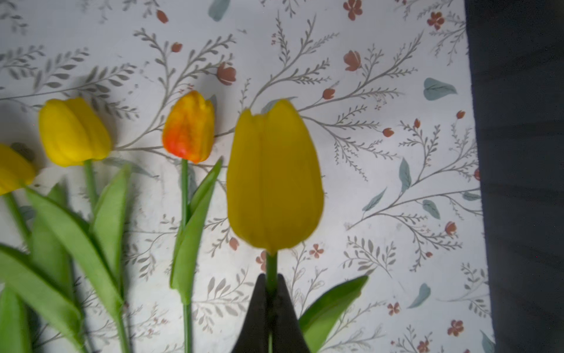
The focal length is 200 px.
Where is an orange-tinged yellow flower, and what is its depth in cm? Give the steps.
Pixel: (189, 125)
Endpoints: (180, 157), (203, 98)
Span in the image = √((203 - 180)² + (157 - 98)²) = 63 px
Physical span ≈ 4.0 cm
Distance from the camera = focal length · physical span / span in the image = 200 · 4.0 / 63 = 12.7 cm
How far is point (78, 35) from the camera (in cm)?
14.4
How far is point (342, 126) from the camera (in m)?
0.16
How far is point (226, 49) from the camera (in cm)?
15.2
